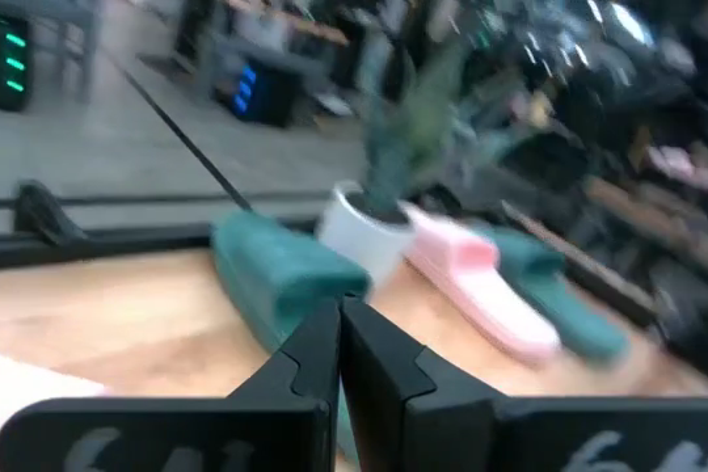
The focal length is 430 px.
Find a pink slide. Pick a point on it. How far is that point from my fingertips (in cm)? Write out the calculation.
Where the fingertips would meet: at (336, 314), depth ~ 11.0 cm
Pink slide: at (454, 256), depth ~ 48.9 cm
Ahead = object depth - fingertip depth = 48.9 - 11.0 = 37.9 cm
Right of the fingertips ~ 17.1 cm
Down from the fingertips ~ -0.1 cm
Straight-line distance = sqrt(ahead**2 + right**2 + down**2) = sqrt(37.9**2 + 17.1**2 + (-0.1)**2) = 41.6 cm
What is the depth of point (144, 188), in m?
2.077
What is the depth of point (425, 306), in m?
0.464
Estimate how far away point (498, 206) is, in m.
0.819
